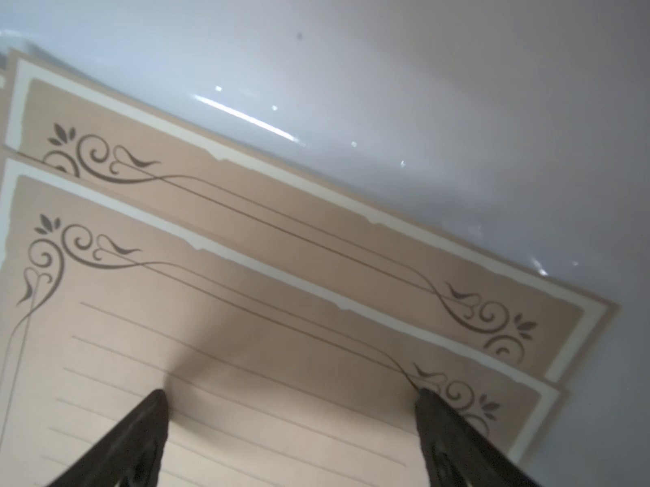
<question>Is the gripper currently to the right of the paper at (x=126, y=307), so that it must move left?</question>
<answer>yes</answer>
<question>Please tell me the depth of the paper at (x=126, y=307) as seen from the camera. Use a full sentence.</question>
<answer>The scene depth at the paper at (x=126, y=307) is 8.9 cm.</answer>
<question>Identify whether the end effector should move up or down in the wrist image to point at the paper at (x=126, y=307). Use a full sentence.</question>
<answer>Seen from the hand camera, aiming at the paper at (x=126, y=307) calls for a shift up.</answer>
